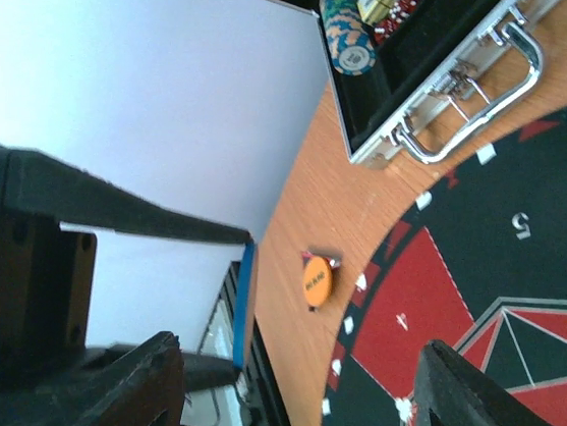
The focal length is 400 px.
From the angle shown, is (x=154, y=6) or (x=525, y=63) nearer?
(x=525, y=63)

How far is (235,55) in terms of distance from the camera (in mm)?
477

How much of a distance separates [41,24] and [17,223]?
1.230ft

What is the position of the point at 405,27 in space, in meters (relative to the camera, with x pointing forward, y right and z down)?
(0.327, 0.102, -0.154)

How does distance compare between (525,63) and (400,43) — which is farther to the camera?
(400,43)

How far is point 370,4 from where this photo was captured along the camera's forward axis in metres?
0.351

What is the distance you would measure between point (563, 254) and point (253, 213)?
1.508 feet

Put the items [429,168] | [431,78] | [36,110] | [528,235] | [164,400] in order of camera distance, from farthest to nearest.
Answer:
[36,110] > [429,168] > [431,78] > [528,235] > [164,400]

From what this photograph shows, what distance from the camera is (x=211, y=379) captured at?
0.471 feet

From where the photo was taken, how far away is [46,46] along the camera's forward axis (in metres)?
0.421

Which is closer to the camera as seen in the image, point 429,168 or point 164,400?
point 164,400

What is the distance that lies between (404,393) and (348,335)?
7.8 cm

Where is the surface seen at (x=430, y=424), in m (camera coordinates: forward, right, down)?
(0.084, 0.032, 0.046)

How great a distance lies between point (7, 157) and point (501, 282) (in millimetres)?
246

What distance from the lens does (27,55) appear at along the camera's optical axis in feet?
1.383

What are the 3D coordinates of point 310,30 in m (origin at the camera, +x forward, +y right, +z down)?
(0.479, 0.033, -0.220)

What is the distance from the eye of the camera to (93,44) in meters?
0.432

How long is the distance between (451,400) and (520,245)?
18.5 centimetres

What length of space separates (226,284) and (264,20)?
1.329 ft

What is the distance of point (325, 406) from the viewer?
1.213ft

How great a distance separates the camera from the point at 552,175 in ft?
0.695

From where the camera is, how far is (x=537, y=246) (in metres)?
0.214

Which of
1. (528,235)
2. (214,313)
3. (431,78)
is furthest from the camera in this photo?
(214,313)
